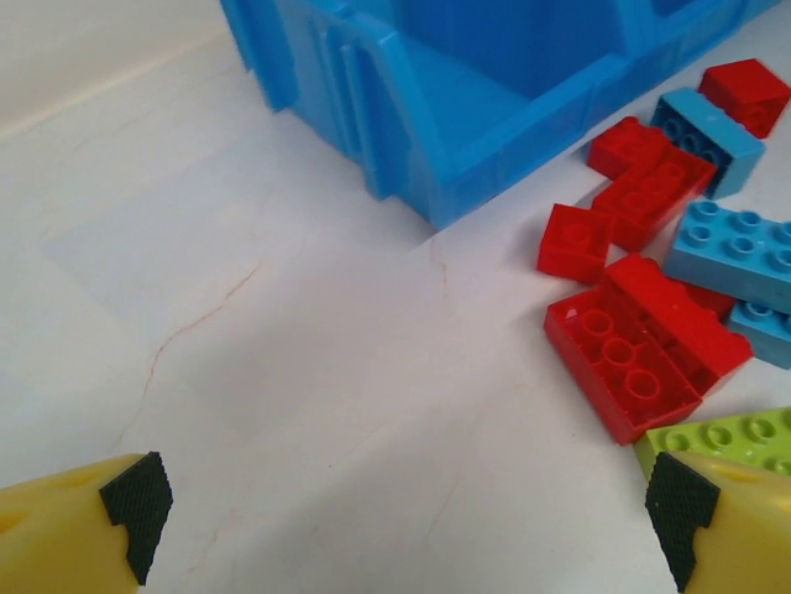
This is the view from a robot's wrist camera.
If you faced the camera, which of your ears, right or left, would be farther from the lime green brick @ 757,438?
right
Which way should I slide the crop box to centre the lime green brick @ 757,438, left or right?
right
